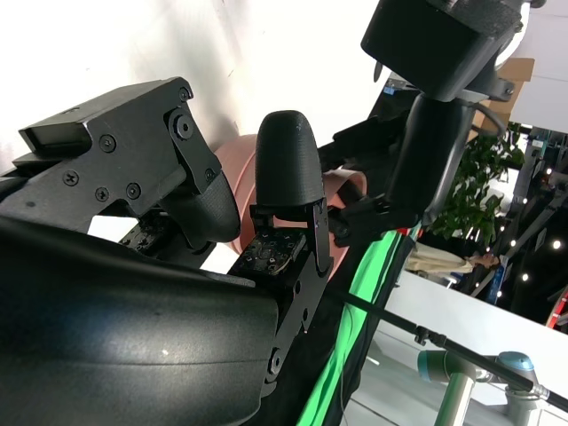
Operator: Point <477, 205> is further than point <298, 398> by how much, in m?
Robot: Taking point <298, 398> as the reference, point <477, 205> is farther away by 2.451 m.
Operator: From where the camera is, is point <227, 255> the more distant one compared to point <518, 347>? Write 1 for yes and 0 for no.
Robot: 0
Operator: Work out how far point <477, 205> is from point <29, 88>. (in m)
Robot: Straight-line distance, point <477, 205> to point <29, 88>: 3.730 m.
Operator: Depth check: is point <429, 358> in front of point <29, 88> from the camera's point of view? Write 1 for yes and 0 for no.
Robot: 0
Operator: Between point <354, 276> and point <429, 358>, what's the distance, in m?
Robot: Going straight from point <354, 276> to point <429, 358> covers 0.698 m.
